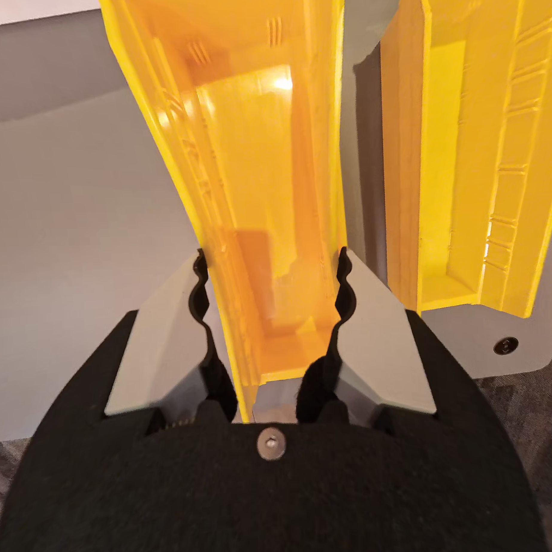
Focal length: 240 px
What's the camera depth reading for the grey table at <65, 221> (inches)? A rough figure will do. Number only.
12
Give me the depth of the spot at pixel <44, 399>. Report lengths in inches. A rough figure will do. Number only.
17
I want to know how far the tall yellow moulded-plastic bin at <261, 175> is from the spot at pixel <462, 243>. Report lengths in inches. A rough figure will do. Number only.
10
which is nearer, the tall yellow moulded-plastic bin at <261, 175> or the spot at pixel <220, 392>
spot at pixel <220, 392>
Estimate the true distance between the grey table at <65, 221> and the spot at pixel <303, 397>. Report lengths in inches. A rough figure will do. Number only.
14
How much distance separates the camera from the spot at pixel <303, 397> (inches)? A rough figure will do. Number only.
7
From this vantage point, how far off is the spot at pixel <491, 341> (inches)? A rough figure will do. Number only.
15
The spot at pixel <462, 243> — depth (inches)? A rough figure will do. Number only.
11
